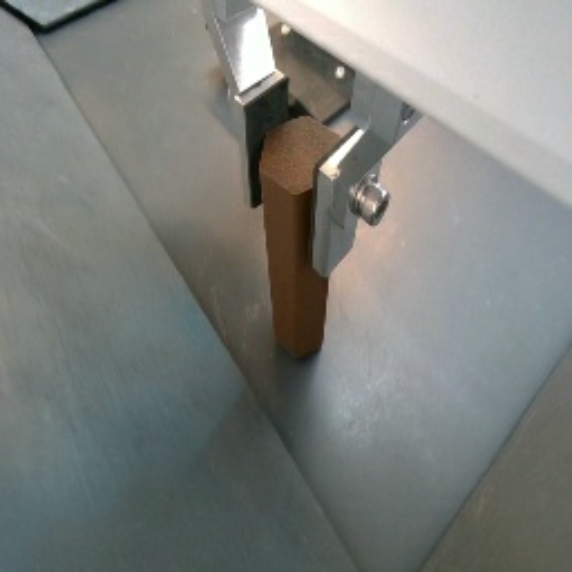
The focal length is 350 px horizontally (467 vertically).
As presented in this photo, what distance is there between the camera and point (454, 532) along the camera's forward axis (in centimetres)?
15.8

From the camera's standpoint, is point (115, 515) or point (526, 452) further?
point (526, 452)

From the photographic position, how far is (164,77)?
1.108 ft

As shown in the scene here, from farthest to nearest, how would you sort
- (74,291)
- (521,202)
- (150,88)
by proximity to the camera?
(150,88), (521,202), (74,291)

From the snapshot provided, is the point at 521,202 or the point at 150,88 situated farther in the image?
the point at 150,88

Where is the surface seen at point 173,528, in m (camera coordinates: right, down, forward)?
(-0.037, 0.063, 0.120)

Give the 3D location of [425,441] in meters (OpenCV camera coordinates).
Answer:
(0.078, 0.062, 0.185)

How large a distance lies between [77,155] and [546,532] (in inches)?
12.22

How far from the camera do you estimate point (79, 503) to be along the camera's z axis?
0.108 meters

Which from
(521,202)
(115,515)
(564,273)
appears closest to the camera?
(115,515)

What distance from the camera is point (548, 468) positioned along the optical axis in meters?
0.155

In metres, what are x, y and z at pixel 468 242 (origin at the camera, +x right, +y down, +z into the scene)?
(0.130, -0.022, 0.238)

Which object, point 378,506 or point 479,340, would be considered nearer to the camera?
point 378,506

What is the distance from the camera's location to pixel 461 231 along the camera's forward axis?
242mm

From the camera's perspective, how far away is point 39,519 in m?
0.100

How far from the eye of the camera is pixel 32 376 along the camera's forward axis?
12.6 cm

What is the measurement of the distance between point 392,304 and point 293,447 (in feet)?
0.300

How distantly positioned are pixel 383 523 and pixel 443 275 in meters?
0.123

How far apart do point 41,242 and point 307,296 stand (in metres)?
0.133

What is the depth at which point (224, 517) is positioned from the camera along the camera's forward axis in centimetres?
13.3

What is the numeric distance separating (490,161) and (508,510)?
198mm

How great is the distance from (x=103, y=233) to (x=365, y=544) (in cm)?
19.0

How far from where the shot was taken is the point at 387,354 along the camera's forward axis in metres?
0.207
